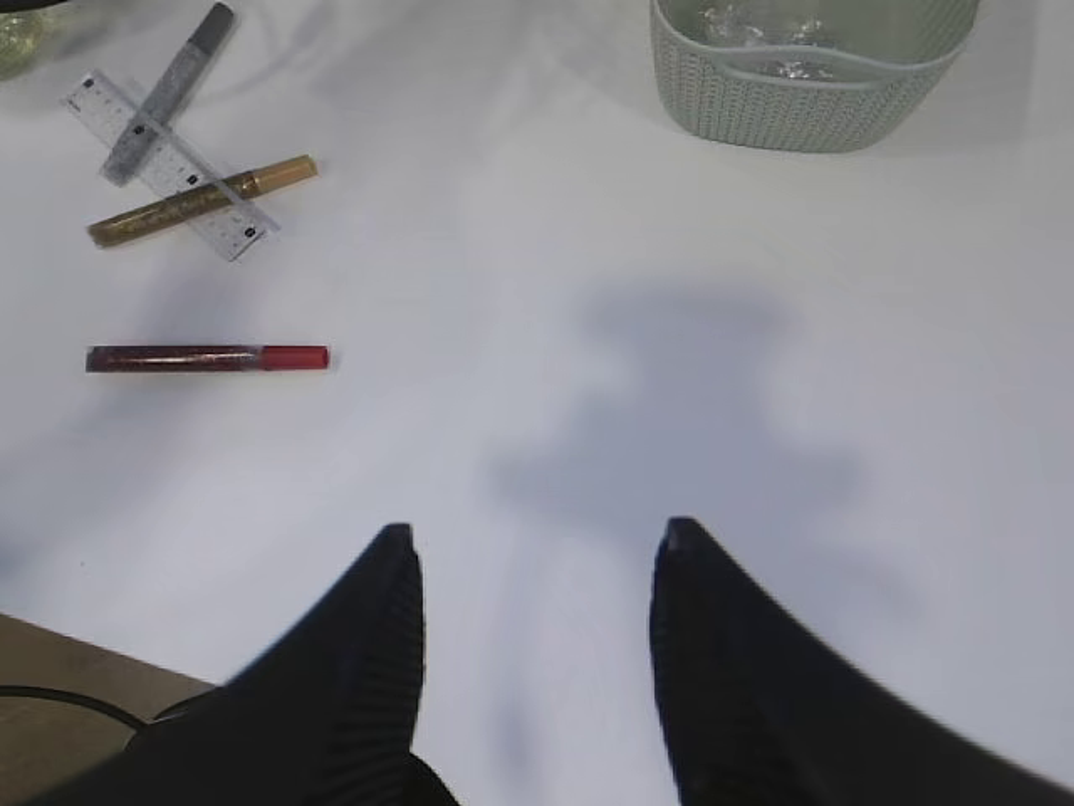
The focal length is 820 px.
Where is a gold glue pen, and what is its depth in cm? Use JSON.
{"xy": [195, 202], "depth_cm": 46.8}
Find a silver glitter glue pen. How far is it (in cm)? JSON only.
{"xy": [188, 66], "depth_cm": 50.2}
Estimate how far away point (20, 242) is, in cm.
48.5
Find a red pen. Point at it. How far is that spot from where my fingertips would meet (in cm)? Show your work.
Where the fingertips would meet: at (532, 544), depth: about 12.1 cm
Red pen: at (225, 356), depth: about 43.8 cm
Forward = object depth - fingertip depth = 43.8 - 12.1 = 31.7 cm
Right of the fingertips: about -16.5 cm
Down from the fingertips: about -3.3 cm
Straight-line distance = sqrt(forward^2 + right^2 + down^2) = sqrt(31.7^2 + (-16.5)^2 + (-3.3)^2) = 35.9 cm
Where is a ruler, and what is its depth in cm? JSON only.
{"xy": [173, 168], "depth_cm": 47.6}
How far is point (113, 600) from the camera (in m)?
0.416
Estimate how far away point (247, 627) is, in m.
0.406
